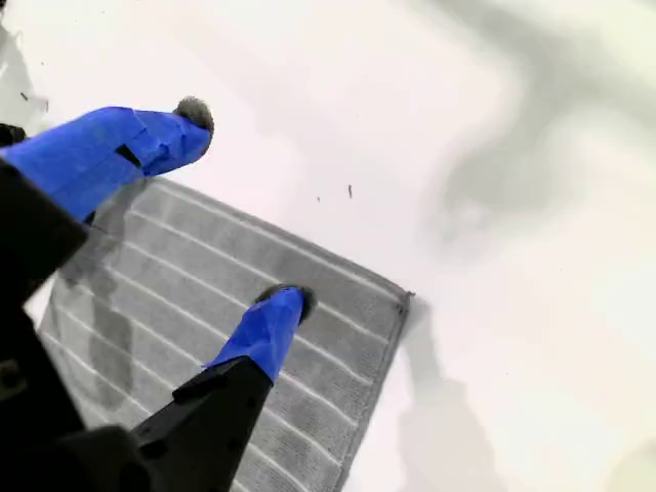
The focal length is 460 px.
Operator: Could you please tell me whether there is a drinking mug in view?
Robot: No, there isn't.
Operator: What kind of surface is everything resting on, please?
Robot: A plain white surface
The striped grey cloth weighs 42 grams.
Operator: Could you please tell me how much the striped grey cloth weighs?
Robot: 42 grams
Operator: Which one is less deep in the scene, pixel <521, 340> or pixel <363, 67>?
Robot: Pixel <521, 340>.
Operator: How much distance separates the camera from pixel <522, 302>?
Robot: Approx. 231 mm.
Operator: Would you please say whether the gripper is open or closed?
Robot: It is open.
Operator: For this image, determine the depth of the towel located at <185, 297>.
Robot: Approx. 322 mm.
